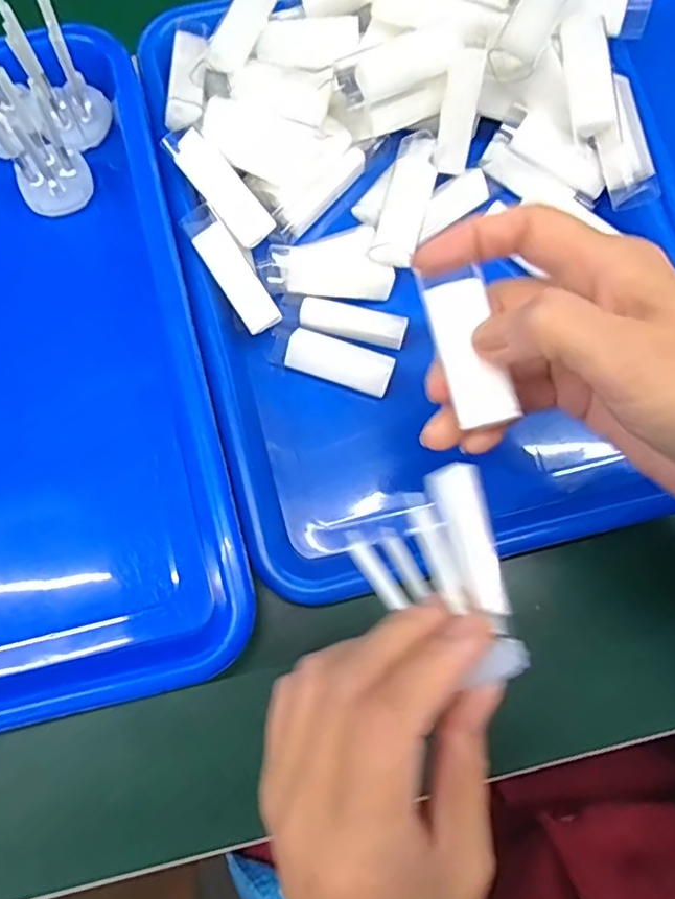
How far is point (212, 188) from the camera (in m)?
0.306
